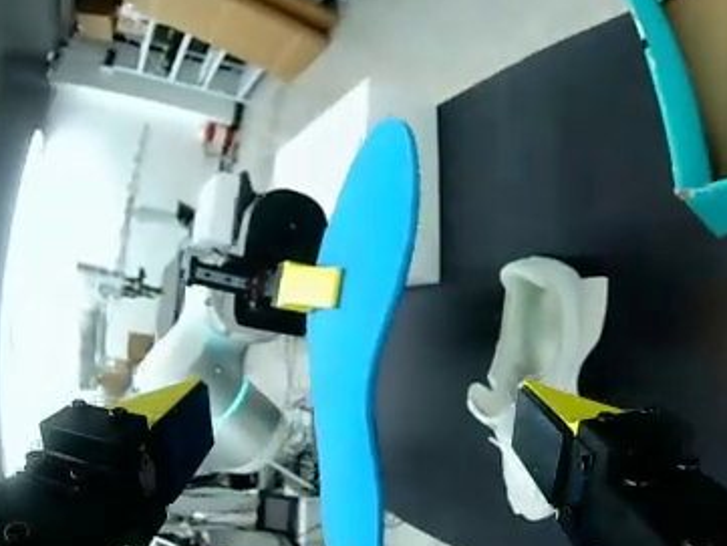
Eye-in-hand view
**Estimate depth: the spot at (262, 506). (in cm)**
Somewhere near 190.3 cm.

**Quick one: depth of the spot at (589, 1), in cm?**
Depth: 119.0 cm.

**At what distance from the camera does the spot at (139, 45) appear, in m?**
4.096 m.

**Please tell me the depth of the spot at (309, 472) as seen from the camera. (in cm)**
Looks like 224.0 cm.

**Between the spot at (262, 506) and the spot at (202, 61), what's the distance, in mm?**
It comes to 4557 mm.

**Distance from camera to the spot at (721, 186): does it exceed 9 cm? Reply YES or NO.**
YES

